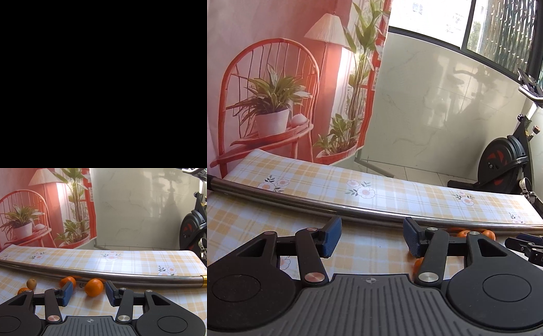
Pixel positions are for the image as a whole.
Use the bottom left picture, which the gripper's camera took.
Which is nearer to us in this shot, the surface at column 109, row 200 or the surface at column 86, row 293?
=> The surface at column 86, row 293
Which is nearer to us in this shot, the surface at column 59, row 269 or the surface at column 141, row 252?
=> The surface at column 59, row 269
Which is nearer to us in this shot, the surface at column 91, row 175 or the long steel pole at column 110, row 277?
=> The long steel pole at column 110, row 277
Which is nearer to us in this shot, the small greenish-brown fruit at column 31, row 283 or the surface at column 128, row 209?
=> The small greenish-brown fruit at column 31, row 283
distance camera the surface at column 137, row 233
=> About 132.3 centimetres
